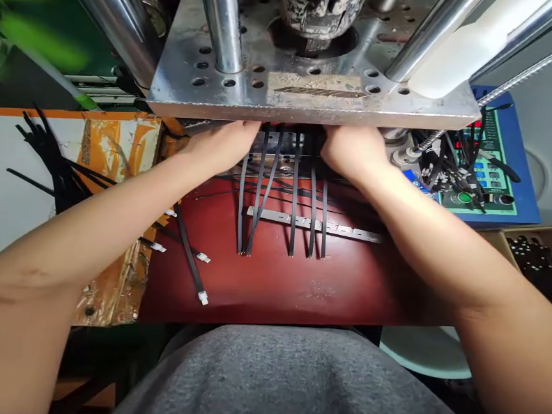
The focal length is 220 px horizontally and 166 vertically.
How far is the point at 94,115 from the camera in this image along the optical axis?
33.2 centimetres

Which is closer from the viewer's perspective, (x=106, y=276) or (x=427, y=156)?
(x=106, y=276)

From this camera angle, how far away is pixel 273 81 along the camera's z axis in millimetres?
182

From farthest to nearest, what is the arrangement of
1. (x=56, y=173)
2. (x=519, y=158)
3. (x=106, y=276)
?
(x=519, y=158) → (x=56, y=173) → (x=106, y=276)

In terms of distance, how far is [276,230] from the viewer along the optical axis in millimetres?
318

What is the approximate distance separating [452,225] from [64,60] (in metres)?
0.996

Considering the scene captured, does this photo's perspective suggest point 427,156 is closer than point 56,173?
No

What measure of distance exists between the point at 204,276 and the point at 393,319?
26.9 centimetres

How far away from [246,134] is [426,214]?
0.241 m

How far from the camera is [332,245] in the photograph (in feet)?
1.041

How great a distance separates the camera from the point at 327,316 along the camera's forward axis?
0.295 metres

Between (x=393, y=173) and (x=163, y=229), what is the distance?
31.8 centimetres

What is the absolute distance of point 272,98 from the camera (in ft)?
0.576

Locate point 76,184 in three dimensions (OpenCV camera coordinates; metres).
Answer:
(-0.302, -0.045, 0.307)

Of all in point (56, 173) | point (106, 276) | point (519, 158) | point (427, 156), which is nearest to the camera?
point (106, 276)

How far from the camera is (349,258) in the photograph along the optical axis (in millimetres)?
318

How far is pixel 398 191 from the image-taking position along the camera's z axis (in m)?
0.252

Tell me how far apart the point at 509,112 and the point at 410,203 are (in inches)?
19.60

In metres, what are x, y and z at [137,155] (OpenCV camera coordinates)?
(-0.218, -0.109, 0.324)

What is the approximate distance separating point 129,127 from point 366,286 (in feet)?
1.584

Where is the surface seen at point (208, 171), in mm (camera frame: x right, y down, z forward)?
(-85, -58, 264)

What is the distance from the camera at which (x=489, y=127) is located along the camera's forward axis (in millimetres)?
476
